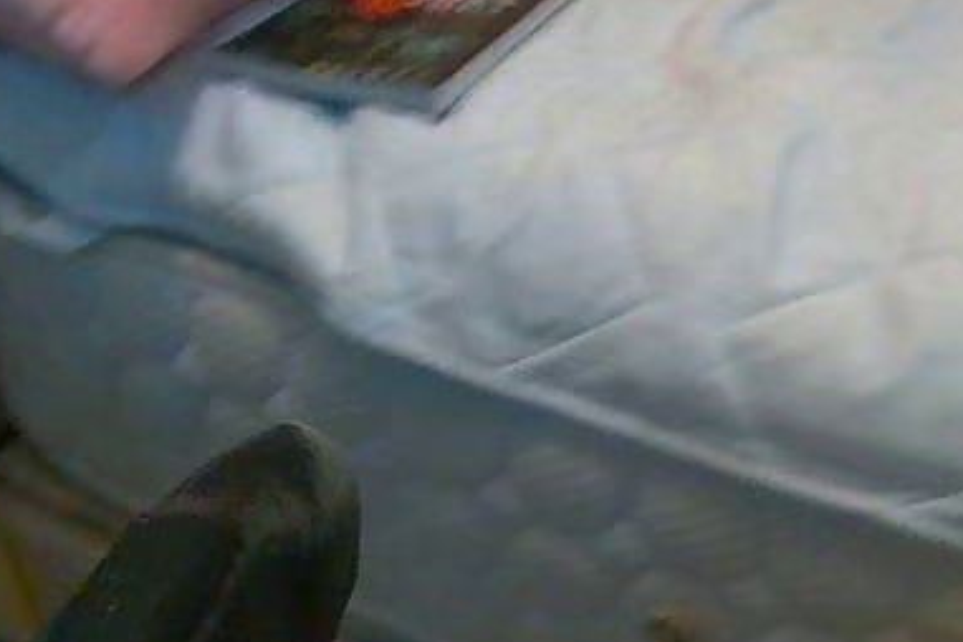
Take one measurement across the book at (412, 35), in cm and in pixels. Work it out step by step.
Actual size ≈ 17.3 cm
Opposite edges: (221, 35), (532, 35)
Size in the image = 532 - 221 = 311 px
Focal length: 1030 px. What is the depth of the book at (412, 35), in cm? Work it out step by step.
Depth = focal length · actual size / size in the image = 1030 · 17.3 / 311 = 57.3 cm
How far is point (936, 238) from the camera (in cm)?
44.7
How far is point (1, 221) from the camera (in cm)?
60.5
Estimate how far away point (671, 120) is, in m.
0.522
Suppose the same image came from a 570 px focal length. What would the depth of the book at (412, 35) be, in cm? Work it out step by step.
Depth = focal length · actual size / size in the image = 570 · 17.3 / 311 = 31.7 cm
